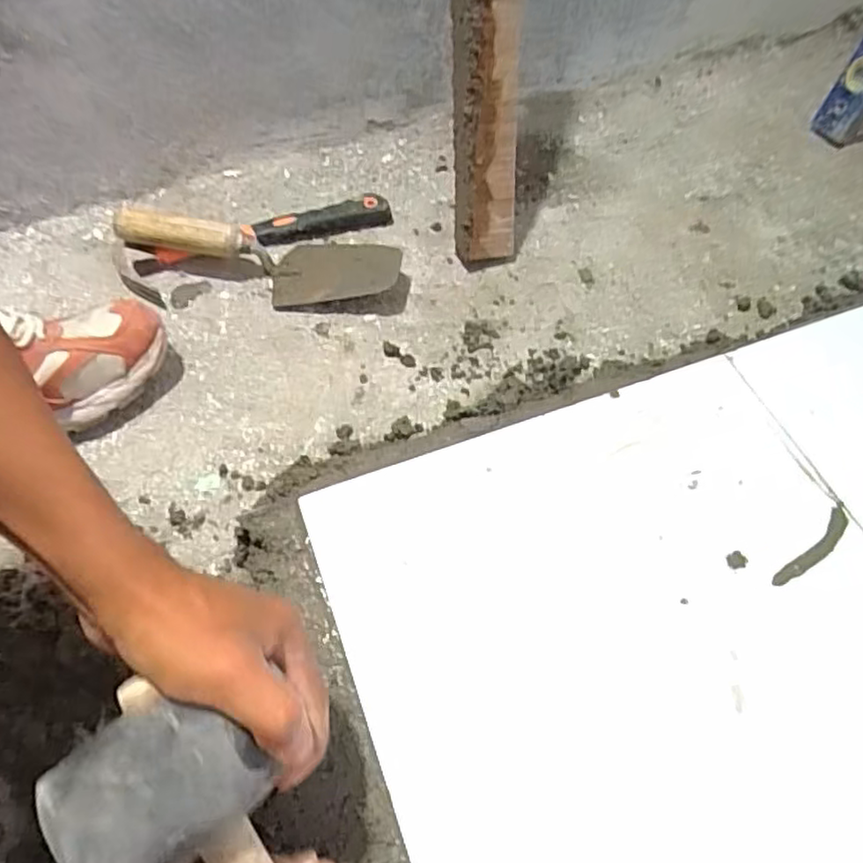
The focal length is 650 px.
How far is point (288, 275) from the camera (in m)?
0.626
